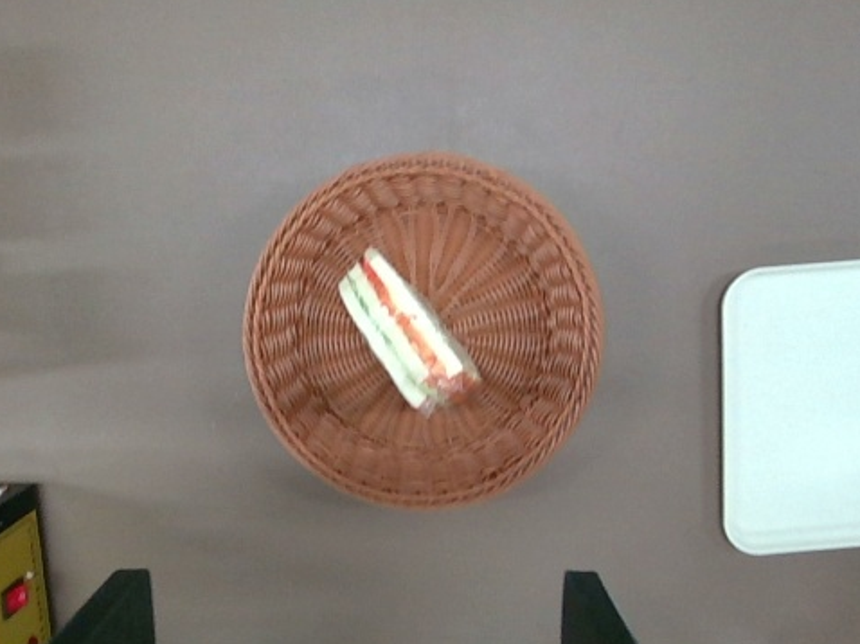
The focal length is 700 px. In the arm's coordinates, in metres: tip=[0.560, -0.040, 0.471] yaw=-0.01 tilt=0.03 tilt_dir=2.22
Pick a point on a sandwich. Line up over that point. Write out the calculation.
Sandwich: pixel (407, 337)
Going straight down, the gripper lands at: (405, 363)
Offset right in the picture ≈ 0.002 m
Offset up in the picture ≈ 0.019 m
Picture right, in the arm's axes = (cos(yaw), sin(yaw)) = (cos(-0.01), sin(-0.01)) = (1.000, -0.010)
Picture up, in the arm's axes = (-sin(yaw), cos(yaw)) = (0.010, 1.000)
Move = offset right * picture right + offset up * picture up = 0.002 * (1.000, -0.010) + 0.019 * (0.010, 1.000) = (0.002, 0.019) m
Target = tip + move = (0.560, -0.040) + (0.002, 0.019) = (0.562, -0.021) m
Distance to move = sqrt(0.002^2 + 0.019^2) = 0.019 m
Lined up to begin with (within 0.02 m)? 0.019 < 0.02, so yes
